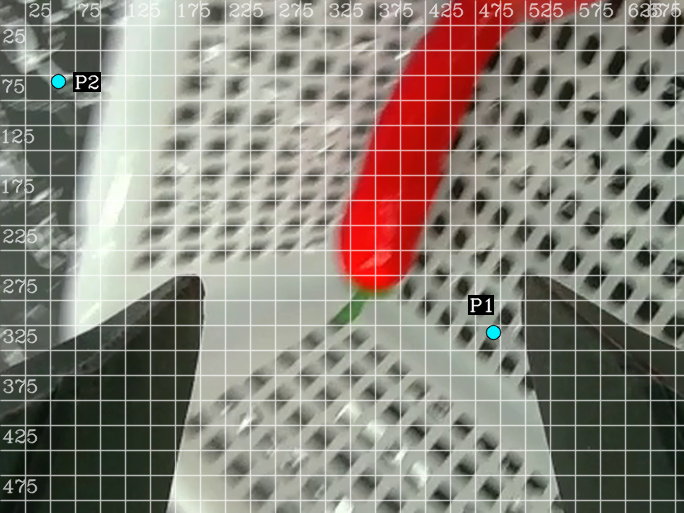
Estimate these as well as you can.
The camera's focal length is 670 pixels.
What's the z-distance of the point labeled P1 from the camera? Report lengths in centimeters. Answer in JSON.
{"value_cm": 24.8}
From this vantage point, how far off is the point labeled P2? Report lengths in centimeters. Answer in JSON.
{"value_cm": 38.6}
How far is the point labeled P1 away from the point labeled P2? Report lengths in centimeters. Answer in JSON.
{"value_cm": 29.0}
